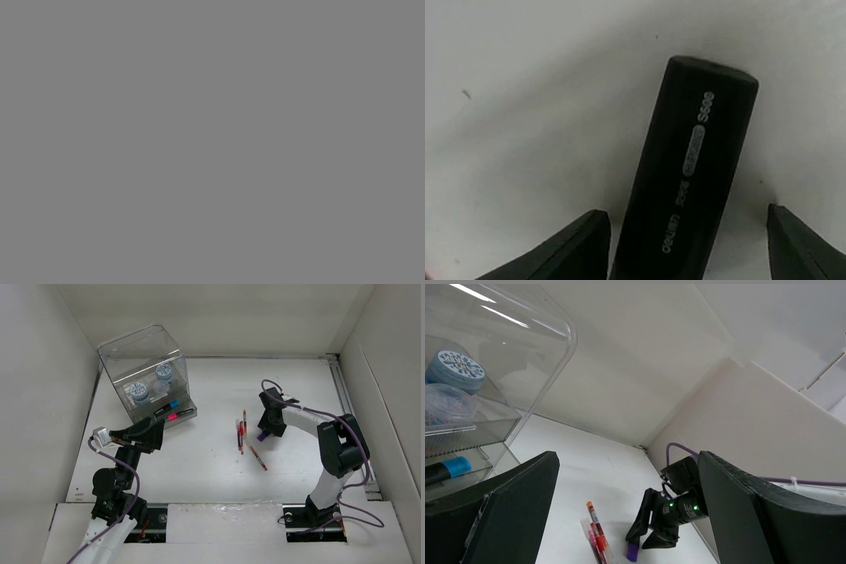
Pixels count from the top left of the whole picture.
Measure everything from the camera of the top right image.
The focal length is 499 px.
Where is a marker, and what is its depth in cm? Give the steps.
Position in the image: (684, 215)
Opposite edges: (627, 207), (716, 233)
Size in the image = √((716 - 627)² + (233 - 207)²) = 93 px
True size ≈ 2.6 cm
Distance from the camera = focal length × true size / size in the image = 499 × 2.6 / 93 = 14.0 cm
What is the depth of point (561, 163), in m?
0.149
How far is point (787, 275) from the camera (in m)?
0.117
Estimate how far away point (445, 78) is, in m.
0.139
